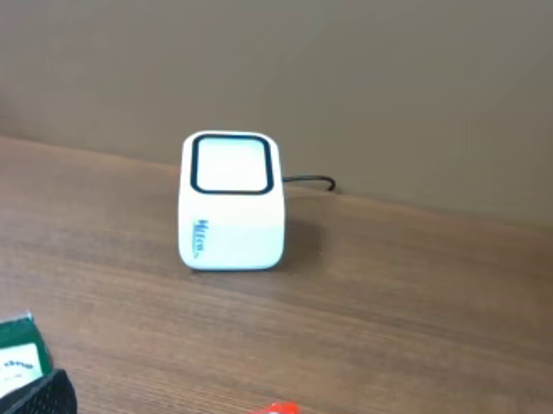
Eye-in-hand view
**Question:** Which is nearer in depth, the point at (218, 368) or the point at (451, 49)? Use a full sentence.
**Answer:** From the camera's viewpoint, the closer of the point at (218, 368) and the point at (451, 49) is the point at (218, 368).

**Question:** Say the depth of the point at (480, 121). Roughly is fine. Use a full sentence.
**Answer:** The z-distance from the camera to the point at (480, 121) is 56 centimetres.

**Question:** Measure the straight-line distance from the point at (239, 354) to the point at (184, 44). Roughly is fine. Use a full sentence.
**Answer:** The distance separating the point at (239, 354) and the point at (184, 44) is roughly 39 centimetres.

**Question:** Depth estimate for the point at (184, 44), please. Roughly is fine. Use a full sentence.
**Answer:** The distance between the lens and the point at (184, 44) is 63 centimetres.

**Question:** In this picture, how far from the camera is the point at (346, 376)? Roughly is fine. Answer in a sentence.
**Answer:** The camera's distance to the point at (346, 376) comes out to 36 centimetres.

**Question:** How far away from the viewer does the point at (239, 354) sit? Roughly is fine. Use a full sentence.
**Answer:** The camera sees the point at (239, 354) at a depth of 38 centimetres.

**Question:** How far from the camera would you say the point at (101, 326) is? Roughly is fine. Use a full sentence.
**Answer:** From the lens, the point at (101, 326) is about 40 centimetres away.

